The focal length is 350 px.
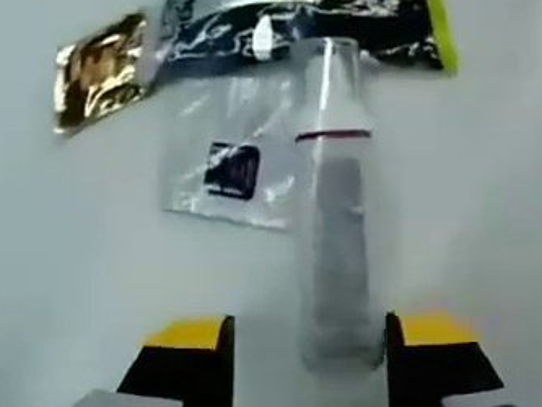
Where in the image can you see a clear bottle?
(336,241)

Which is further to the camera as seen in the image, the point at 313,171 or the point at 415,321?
the point at 313,171

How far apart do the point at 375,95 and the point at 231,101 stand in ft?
0.212

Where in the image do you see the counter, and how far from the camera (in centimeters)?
(5, 192), 16.6 centimeters

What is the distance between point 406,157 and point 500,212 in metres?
0.051

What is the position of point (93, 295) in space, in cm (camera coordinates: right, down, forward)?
(-8.7, 4.7, 15.0)

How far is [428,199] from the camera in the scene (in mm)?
134

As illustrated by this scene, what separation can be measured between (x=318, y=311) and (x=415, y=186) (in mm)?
68

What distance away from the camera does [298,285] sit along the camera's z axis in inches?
5.41

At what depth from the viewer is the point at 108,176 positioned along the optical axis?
6.14 inches

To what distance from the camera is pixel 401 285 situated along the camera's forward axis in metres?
0.131

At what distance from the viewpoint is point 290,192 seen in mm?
142

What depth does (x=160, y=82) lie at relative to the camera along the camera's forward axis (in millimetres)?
156

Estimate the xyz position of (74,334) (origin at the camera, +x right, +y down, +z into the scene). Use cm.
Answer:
(-10.3, 7.0, 14.9)

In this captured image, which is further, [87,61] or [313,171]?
[87,61]

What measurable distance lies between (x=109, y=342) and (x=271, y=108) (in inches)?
5.35

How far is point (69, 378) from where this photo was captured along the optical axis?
14.6 cm

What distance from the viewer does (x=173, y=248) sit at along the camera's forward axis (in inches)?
5.78
